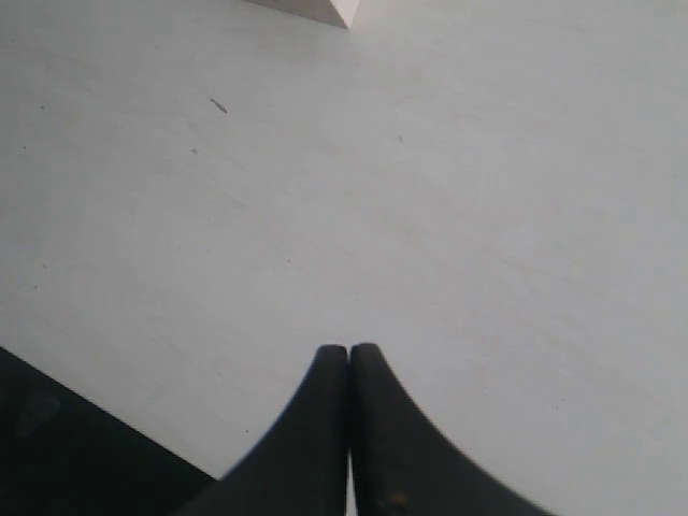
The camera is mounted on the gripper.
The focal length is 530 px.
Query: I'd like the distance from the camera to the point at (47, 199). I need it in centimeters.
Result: 36.9 cm
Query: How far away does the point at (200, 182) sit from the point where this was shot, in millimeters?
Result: 340 mm
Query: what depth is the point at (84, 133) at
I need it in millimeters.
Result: 359 mm
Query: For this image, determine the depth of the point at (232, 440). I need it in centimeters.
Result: 34.2 cm
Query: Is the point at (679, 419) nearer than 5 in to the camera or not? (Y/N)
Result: N
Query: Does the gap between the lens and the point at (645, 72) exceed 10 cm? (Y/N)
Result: Y
